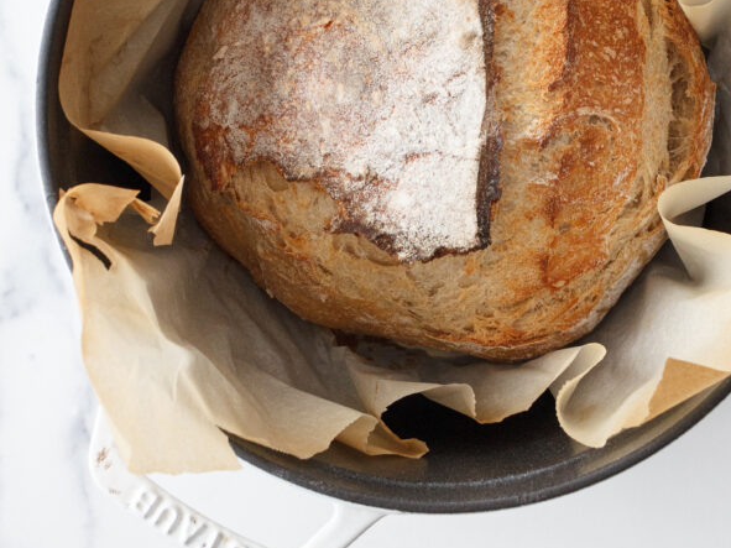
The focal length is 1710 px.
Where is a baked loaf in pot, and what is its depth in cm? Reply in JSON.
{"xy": [443, 109], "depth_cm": 54.1}
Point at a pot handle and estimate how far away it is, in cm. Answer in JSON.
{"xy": [215, 533], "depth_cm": 56.3}
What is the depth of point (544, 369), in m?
0.579
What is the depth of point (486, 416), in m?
0.576
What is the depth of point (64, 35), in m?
0.534
